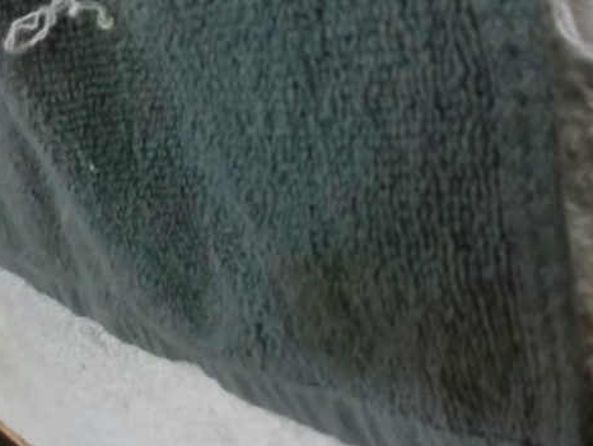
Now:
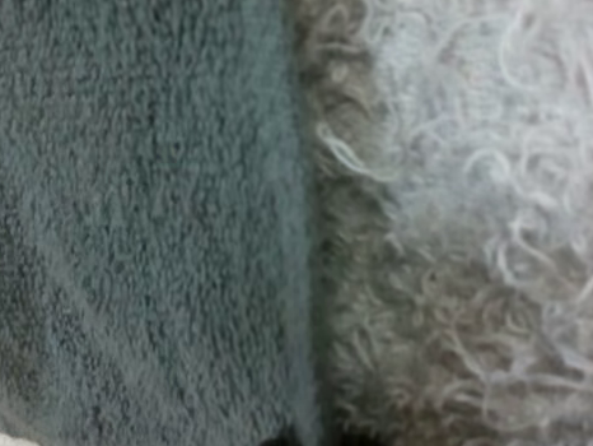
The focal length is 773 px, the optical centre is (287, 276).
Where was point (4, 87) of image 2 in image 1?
[164, 0]
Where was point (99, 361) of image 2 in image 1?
[259, 279]
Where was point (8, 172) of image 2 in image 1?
[167, 92]
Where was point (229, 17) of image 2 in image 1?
out of view
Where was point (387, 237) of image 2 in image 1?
[592, 133]
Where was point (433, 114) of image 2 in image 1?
out of view
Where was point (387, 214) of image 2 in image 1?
out of view
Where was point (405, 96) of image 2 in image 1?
out of view
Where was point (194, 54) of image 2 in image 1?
out of view
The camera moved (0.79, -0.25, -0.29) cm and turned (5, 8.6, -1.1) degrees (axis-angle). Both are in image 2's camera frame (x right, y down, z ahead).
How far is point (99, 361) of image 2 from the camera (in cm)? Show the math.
Match in image 1: (259, 279)
Lens distortion: small
With the camera's turn undone = (259, 279) rotated by (-5, -8.6, 1.1) degrees = (140, 346)
Parallax in x = 140 − 99 = 41 px
Pixels from centre = 140 − 287 = -147 px
Depth = (focal length × move right − pixels from centre × move ahead) ÷ parallax = (773 × 0.79 − (-147) × (-0.29)) ÷ 41 = (610.67 − 42.63) ÷ 41 = 568.04 ÷ 41 = 13.9 cm
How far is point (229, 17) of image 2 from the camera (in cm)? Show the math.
Match in image 1: out of view, so can't triangulate
Depth by eye ≈ 9.0 cm
